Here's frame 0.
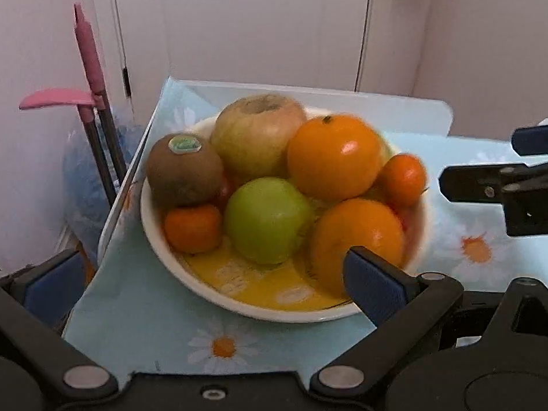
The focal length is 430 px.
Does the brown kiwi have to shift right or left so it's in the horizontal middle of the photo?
Right.
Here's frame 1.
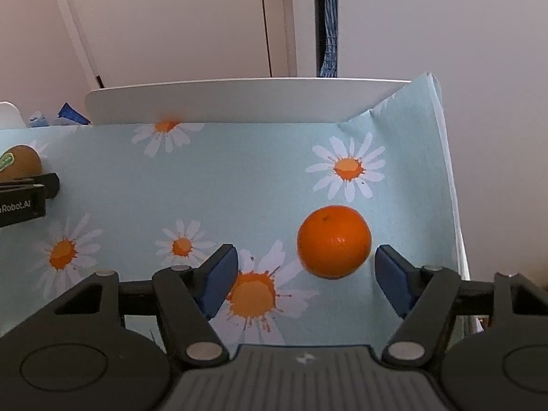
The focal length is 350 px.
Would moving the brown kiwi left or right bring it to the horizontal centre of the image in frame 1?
Right.
